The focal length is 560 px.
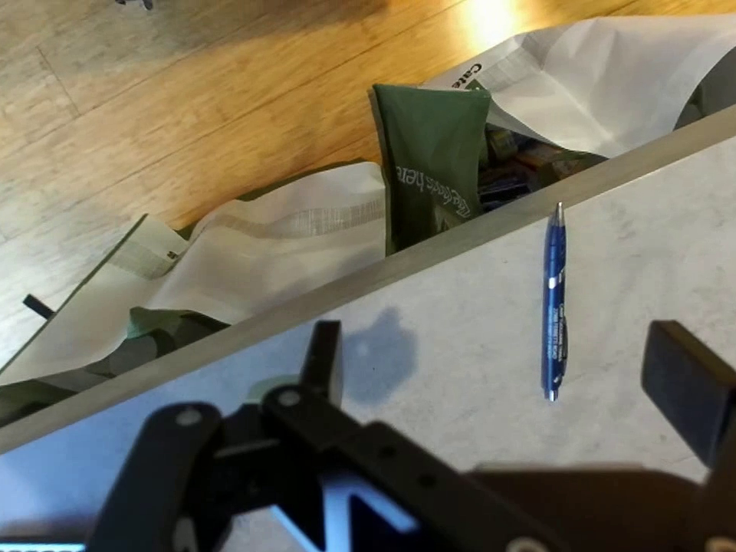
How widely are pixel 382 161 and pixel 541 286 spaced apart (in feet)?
2.57

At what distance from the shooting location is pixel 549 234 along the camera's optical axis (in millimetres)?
374

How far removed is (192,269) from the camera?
2.610 feet

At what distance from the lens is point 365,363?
41.4 cm

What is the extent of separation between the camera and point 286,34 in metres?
1.08

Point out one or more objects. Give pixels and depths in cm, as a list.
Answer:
- pen (555, 307): 38.6 cm

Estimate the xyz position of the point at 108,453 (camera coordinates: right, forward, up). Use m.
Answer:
(-0.203, 0.449, -0.139)

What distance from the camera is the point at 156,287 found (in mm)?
943

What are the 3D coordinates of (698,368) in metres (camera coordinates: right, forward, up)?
(0.078, 0.129, -0.022)

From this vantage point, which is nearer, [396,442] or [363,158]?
[396,442]

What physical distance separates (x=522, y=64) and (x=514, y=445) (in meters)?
0.77

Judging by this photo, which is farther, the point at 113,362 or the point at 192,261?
the point at 192,261

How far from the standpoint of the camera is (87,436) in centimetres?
44.5

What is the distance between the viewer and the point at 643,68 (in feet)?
2.72

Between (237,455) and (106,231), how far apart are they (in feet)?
4.05

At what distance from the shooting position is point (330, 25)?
107.5 centimetres

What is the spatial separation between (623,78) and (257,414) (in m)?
0.91

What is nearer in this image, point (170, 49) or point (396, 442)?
point (396, 442)
